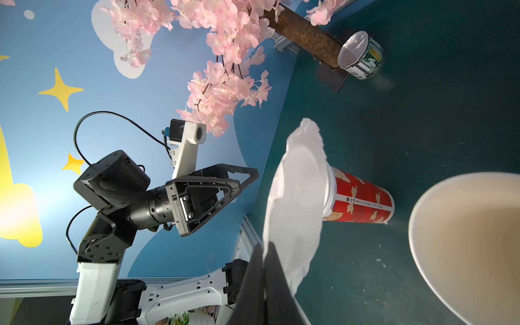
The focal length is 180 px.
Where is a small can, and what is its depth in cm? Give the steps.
Pixel: (361, 53)
Edges: (345, 42), (377, 71)
Size in pixels = sqrt((377 - 345)^2 + (71 - 42)^2) = 43 px
Physical size ≈ 9.4 cm
Depth = focal length * physical size / size in pixels = 180 * 9.4 / 43 = 39.3 cm
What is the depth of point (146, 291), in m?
0.43
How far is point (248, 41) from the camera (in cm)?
37.3
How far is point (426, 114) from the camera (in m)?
0.30
